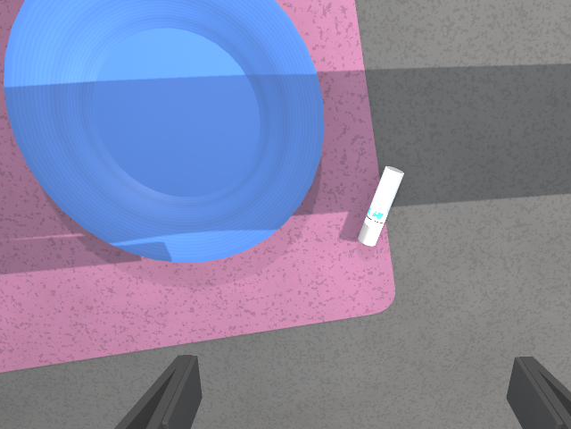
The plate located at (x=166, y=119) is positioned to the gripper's left.
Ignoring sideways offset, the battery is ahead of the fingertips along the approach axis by 10.8 centimeters.
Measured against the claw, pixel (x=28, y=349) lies left.
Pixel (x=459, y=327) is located 15.8 centimeters from the end effector's fingertips.
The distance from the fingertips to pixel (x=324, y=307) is 13.0 centimeters.
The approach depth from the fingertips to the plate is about 11.5 centimeters.
